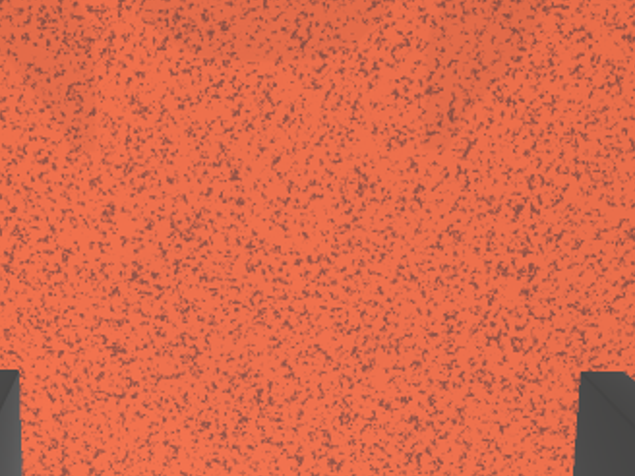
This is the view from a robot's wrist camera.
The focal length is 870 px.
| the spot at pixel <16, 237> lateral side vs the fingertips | Left. |
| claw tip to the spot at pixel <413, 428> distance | 12.8cm. |
